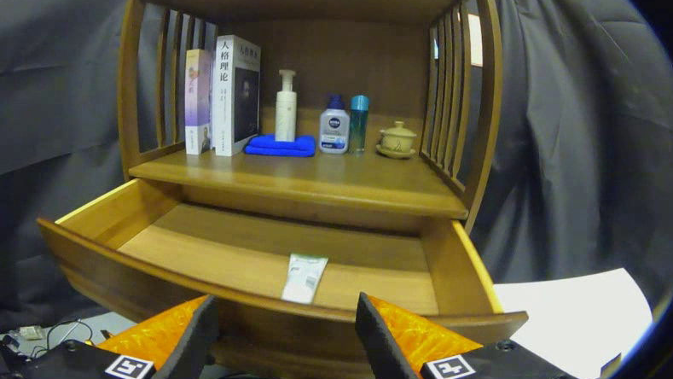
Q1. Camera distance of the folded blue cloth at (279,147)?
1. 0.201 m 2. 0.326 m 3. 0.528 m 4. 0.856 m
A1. 3.

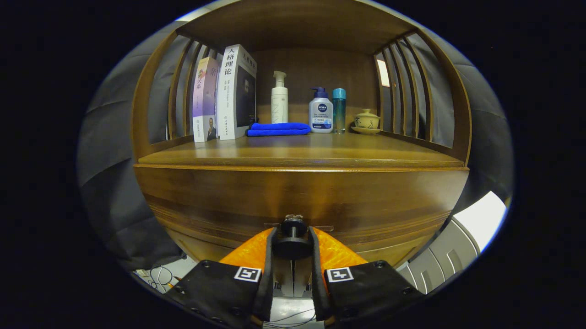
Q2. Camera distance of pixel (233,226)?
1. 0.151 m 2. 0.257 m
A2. 1.

